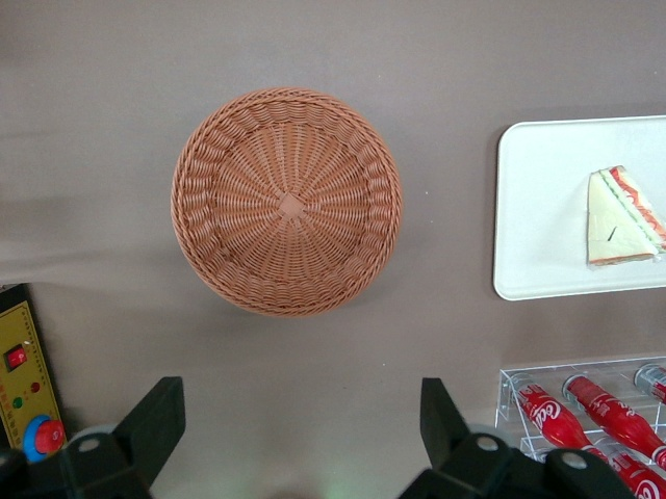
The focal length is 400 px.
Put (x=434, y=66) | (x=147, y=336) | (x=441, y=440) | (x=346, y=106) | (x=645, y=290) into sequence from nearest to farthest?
(x=441, y=440), (x=346, y=106), (x=434, y=66), (x=147, y=336), (x=645, y=290)

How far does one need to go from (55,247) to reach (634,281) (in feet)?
2.872

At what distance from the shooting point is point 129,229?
0.557 m

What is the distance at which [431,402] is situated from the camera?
5.11 inches

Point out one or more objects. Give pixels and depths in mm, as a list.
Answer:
- sandwich (622, 217): 558 mm
- basket (287, 201): 554 mm
- tray (540, 217): 608 mm

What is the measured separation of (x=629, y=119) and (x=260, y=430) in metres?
0.732

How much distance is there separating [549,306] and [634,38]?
0.399m

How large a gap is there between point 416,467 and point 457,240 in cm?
40.1

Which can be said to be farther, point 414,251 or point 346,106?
point 414,251

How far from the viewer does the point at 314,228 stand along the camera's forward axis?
0.565 m

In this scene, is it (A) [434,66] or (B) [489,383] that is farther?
(B) [489,383]

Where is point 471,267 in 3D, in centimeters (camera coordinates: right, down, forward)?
(20.9, 1.9, 61.8)

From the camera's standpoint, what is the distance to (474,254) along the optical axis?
61.3 cm

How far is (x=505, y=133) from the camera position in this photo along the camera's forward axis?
57.1 centimetres

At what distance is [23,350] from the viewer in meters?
0.532

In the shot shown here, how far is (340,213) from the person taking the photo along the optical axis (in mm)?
565

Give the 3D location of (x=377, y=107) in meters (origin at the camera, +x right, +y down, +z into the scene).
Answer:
(0.057, -0.202, 0.550)

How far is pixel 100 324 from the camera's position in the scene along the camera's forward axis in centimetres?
58.4
